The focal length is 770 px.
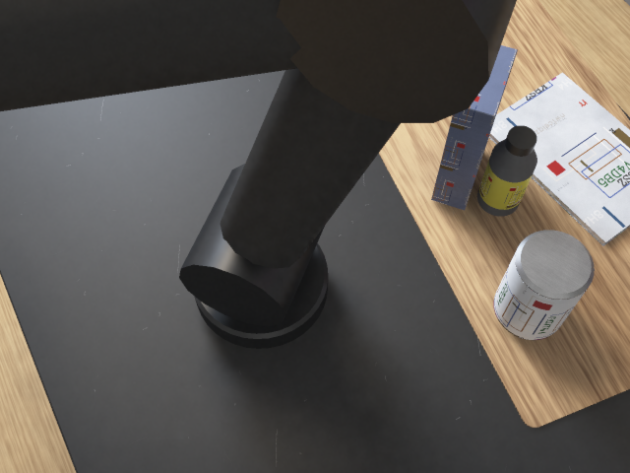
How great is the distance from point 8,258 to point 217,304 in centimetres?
26.7

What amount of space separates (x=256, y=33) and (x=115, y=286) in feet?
1.677

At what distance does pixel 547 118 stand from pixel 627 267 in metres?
0.207

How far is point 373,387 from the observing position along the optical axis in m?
0.789

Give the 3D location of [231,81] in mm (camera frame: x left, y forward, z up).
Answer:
(106, 986, 198)

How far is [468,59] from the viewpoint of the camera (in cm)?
36.5

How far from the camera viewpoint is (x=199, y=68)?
0.419 meters

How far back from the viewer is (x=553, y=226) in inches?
34.65

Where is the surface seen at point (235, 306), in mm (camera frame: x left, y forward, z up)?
(77, 751, -68)

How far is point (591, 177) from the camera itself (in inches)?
35.49

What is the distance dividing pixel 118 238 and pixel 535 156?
18.31 inches

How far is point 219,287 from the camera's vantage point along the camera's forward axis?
724 millimetres

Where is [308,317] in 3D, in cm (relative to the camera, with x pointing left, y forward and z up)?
(0.7, 79.2, -8.3)

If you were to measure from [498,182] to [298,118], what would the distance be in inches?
15.75

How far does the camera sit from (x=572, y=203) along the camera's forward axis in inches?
34.82

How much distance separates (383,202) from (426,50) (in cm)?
53.0

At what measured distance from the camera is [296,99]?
484mm

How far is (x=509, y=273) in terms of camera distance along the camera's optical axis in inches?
29.96
